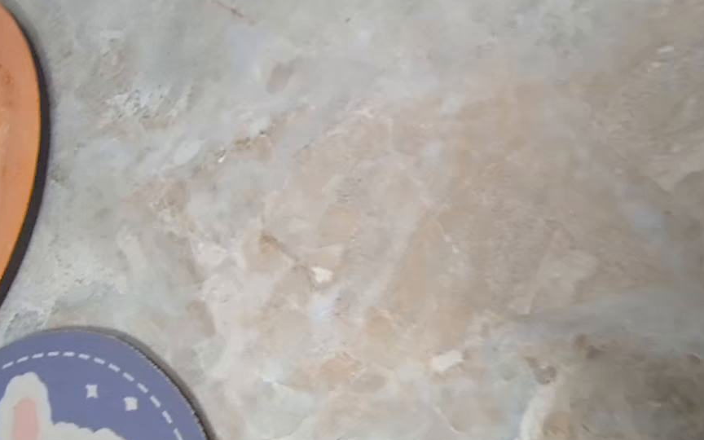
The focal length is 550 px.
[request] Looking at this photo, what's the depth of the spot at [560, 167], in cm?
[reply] That's 16.7 cm.
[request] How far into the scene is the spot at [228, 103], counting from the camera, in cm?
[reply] 24.2 cm, roughly.
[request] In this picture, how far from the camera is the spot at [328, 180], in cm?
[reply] The camera is 19.9 cm from the spot at [328, 180].
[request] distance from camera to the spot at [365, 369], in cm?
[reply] Looks like 17.8 cm.
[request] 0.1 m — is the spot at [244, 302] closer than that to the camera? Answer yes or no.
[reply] No.
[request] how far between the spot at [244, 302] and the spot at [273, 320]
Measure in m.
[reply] 0.015 m or so.
